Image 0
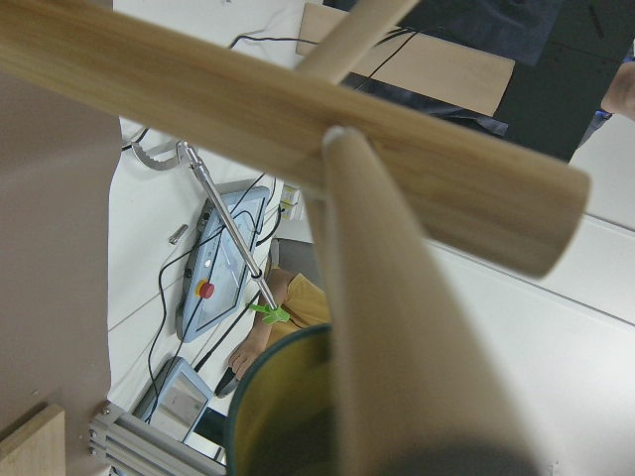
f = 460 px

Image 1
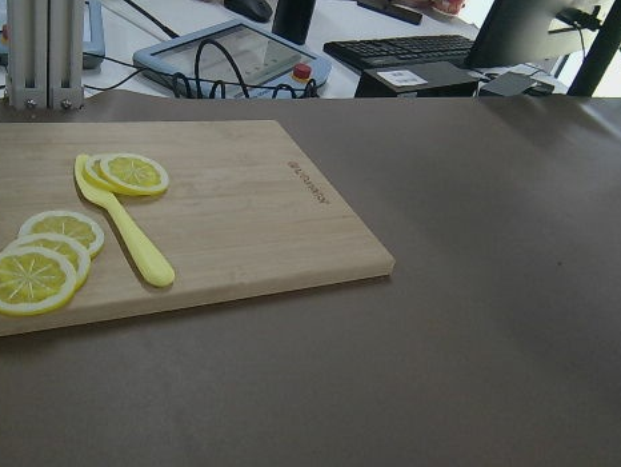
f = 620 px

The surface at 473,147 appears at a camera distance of 792 mm.
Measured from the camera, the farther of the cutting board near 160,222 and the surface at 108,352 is the cutting board near 160,222.
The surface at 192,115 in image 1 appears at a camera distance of 658 mm.
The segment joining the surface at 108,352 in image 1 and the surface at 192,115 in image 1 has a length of 338 mm.
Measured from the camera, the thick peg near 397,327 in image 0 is 54 mm away.
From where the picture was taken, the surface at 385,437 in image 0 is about 53 mm away.
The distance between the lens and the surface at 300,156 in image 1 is 621 mm.
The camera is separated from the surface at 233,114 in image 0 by 98 mm.
